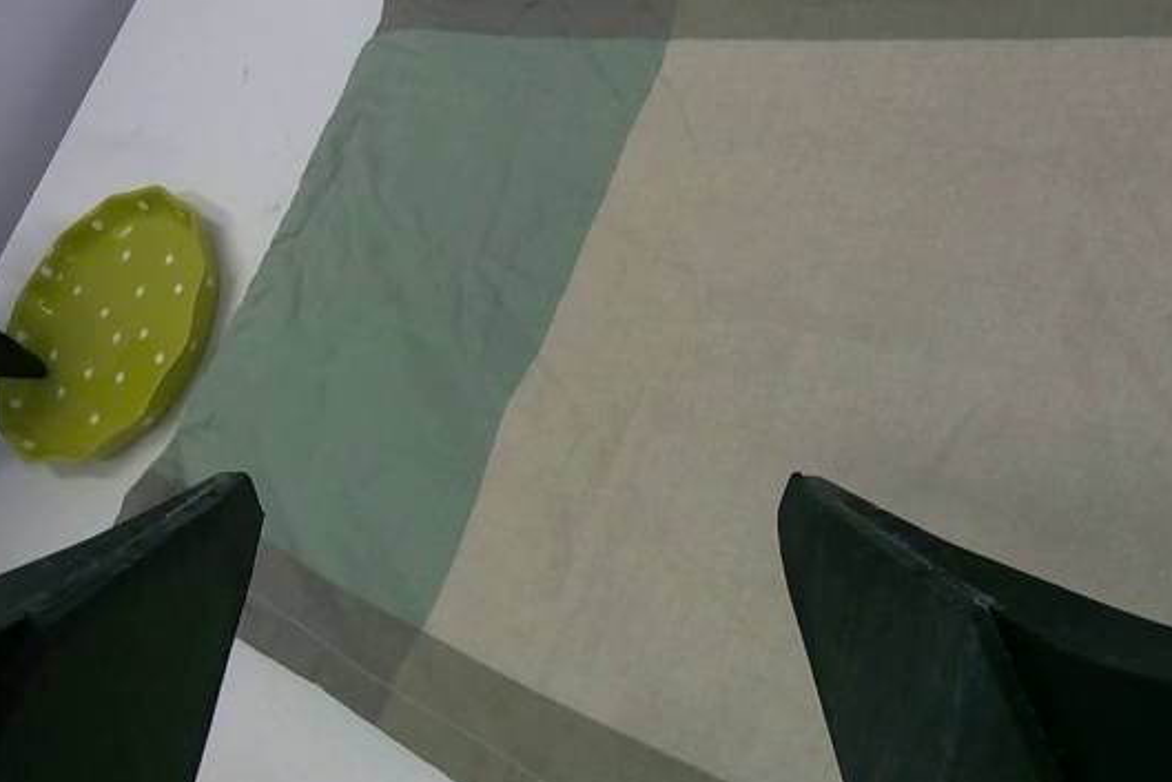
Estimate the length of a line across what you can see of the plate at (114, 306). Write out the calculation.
True size ≈ 19.2 cm
Edges: (23, 458), (189, 209)
Size in the image = sqrt((189 - 23)^2 + (458 - 209)^2) = 299 px
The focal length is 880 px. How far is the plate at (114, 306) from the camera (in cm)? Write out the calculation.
Depth = focal length * true size / size in the image = 880 * 19.2 / 299 = 56.5 cm
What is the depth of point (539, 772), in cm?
34.5
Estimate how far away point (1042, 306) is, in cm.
31.8
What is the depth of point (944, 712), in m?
0.090
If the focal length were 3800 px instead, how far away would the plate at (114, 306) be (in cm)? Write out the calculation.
Depth = focal length * true size / size in the image = 3800 * 19.2 / 299 = 244.0 cm
